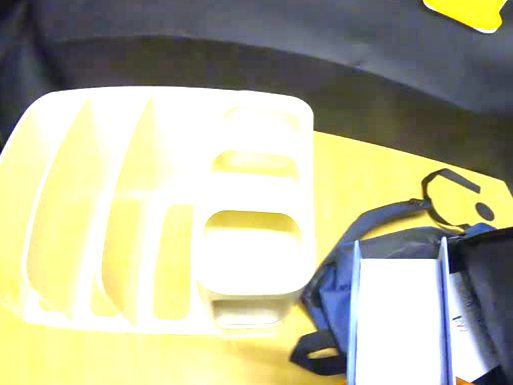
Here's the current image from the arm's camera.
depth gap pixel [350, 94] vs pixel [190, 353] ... 220mm
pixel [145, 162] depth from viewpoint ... 410mm
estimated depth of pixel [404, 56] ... 450mm
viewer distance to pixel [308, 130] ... 337mm
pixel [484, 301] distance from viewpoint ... 276mm
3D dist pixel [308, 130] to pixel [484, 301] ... 304mm
